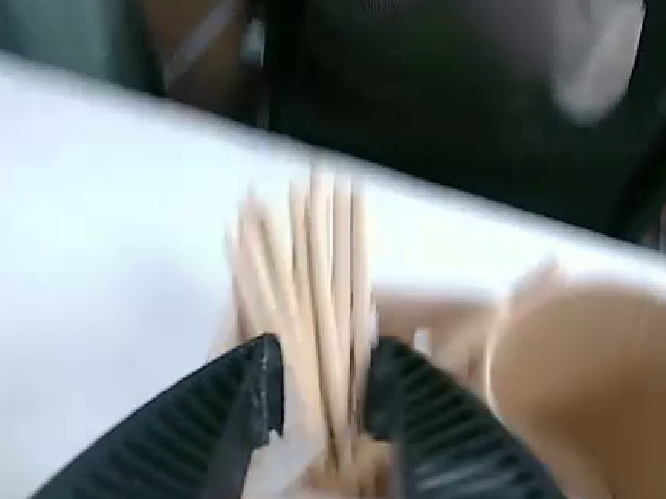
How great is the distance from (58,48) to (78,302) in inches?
29.30

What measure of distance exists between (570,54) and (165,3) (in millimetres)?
779

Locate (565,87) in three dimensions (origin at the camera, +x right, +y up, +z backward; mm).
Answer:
(208, 144, -619)

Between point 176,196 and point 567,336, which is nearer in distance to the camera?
point 567,336

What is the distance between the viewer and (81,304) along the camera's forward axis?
384 mm

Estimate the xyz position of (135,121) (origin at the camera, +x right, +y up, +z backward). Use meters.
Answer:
(-0.139, 0.090, -0.480)

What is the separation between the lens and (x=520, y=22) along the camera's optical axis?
0.579m

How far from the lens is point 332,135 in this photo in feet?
2.516

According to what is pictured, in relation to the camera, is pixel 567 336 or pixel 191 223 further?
pixel 191 223

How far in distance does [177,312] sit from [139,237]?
61mm

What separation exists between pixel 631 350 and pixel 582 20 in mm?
427

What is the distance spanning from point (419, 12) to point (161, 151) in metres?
0.281

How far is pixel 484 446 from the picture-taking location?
0.339 feet

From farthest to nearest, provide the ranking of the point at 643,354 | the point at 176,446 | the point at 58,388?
1. the point at 58,388
2. the point at 643,354
3. the point at 176,446

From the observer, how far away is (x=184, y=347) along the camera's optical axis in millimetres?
372

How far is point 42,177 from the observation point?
1.446ft

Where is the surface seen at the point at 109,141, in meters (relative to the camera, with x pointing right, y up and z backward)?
(-0.152, 0.074, -0.466)

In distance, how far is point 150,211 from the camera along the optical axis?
16.92 inches

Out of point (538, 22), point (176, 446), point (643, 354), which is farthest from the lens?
point (538, 22)

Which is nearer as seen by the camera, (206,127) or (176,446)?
(176,446)

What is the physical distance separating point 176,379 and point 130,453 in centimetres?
26.9

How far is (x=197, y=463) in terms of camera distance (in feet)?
0.322

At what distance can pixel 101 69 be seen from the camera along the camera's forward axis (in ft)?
3.594
